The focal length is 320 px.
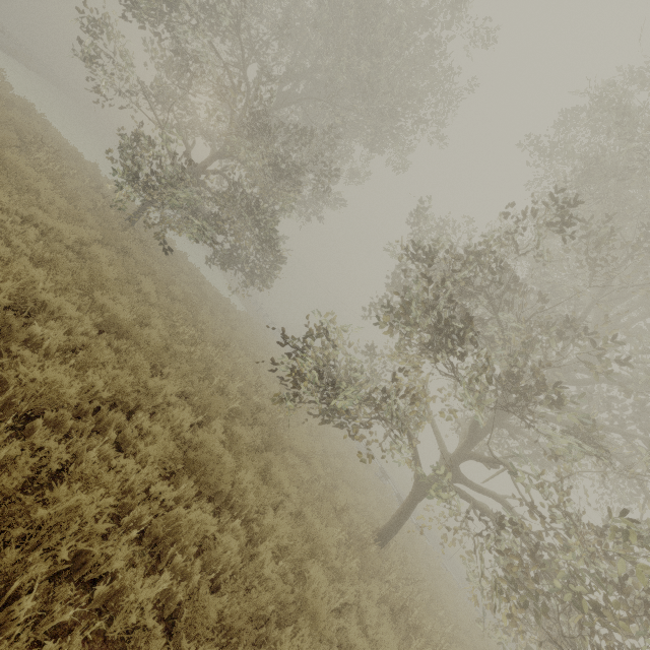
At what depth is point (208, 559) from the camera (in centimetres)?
429

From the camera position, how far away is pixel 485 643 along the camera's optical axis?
11.2 m

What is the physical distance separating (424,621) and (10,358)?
9.62 m

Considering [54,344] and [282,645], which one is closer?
[282,645]

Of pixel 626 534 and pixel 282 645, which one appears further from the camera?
pixel 626 534

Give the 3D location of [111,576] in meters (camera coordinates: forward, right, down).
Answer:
(3.13, -2.06, 2.42)

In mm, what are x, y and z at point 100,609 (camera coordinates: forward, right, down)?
(2992, -2071, 2623)

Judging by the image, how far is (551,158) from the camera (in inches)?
436

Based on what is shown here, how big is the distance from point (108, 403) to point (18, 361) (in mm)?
1326

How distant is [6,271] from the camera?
14.9 ft

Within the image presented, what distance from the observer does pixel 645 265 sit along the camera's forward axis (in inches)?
273

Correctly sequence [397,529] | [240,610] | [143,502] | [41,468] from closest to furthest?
1. [41,468]
2. [240,610]
3. [143,502]
4. [397,529]

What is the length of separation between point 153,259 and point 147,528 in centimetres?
1191

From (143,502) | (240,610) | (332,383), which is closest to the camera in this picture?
(240,610)

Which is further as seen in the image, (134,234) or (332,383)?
(134,234)

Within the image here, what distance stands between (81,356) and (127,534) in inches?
97.2

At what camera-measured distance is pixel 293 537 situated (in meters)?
5.96

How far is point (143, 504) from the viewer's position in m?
4.19

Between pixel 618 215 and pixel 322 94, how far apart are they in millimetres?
13828

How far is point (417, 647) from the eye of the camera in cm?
650

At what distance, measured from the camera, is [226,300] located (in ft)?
73.2

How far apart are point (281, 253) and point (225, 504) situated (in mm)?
12309
